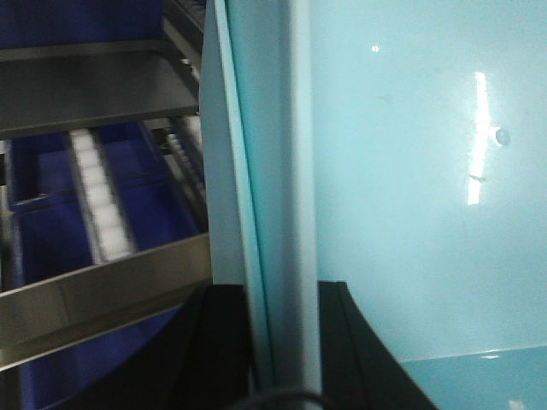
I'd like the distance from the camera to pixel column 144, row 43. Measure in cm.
67.7 cm
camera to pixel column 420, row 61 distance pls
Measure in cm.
19.9 cm
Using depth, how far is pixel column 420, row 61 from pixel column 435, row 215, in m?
0.073 m
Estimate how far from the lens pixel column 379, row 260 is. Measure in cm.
18.7 cm
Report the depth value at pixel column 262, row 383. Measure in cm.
9.3 cm
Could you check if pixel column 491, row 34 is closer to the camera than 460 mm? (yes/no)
yes
